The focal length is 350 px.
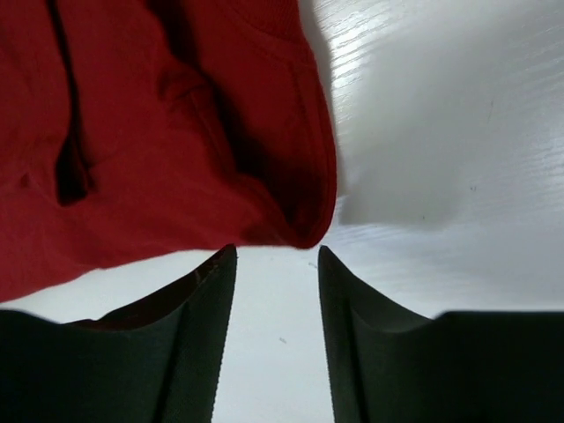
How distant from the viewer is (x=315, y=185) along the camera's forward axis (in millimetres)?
144

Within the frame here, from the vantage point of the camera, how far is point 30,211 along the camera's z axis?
0.778ft

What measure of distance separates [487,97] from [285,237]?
9.0cm

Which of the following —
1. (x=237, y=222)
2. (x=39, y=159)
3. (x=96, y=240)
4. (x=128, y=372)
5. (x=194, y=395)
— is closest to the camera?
(x=128, y=372)

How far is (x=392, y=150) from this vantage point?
0.132m

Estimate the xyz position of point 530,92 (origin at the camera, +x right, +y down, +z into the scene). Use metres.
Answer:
(0.075, -0.036, 0.107)

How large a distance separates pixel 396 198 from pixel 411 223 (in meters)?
0.013

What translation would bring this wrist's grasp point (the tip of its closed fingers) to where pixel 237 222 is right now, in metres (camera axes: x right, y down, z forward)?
(-0.019, -0.013, 0.012)

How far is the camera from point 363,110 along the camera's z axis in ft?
0.422

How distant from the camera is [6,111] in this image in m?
0.193

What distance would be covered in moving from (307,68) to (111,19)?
82mm

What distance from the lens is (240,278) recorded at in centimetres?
20.3

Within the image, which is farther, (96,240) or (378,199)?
(96,240)

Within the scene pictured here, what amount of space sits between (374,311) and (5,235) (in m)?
0.305

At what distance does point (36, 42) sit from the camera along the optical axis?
0.159 m

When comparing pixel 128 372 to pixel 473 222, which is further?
pixel 473 222

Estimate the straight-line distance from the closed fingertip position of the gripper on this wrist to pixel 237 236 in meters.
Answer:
0.028

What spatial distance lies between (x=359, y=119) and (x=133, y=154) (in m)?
0.111

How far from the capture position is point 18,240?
0.263 metres

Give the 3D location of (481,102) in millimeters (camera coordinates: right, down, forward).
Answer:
(63, -35, 113)

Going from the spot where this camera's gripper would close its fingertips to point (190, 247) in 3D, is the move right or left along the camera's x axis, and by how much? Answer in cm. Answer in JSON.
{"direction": "left", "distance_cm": 4.8}

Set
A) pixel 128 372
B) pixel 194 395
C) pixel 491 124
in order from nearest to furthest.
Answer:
pixel 128 372
pixel 194 395
pixel 491 124

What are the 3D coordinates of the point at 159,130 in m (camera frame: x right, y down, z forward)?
(-0.055, -0.033, 0.146)

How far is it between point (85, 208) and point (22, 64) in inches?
3.18

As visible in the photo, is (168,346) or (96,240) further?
(96,240)

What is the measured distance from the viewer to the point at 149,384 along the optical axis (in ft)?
0.201

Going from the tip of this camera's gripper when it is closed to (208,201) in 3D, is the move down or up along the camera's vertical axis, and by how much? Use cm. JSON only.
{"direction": "up", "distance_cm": 2.3}
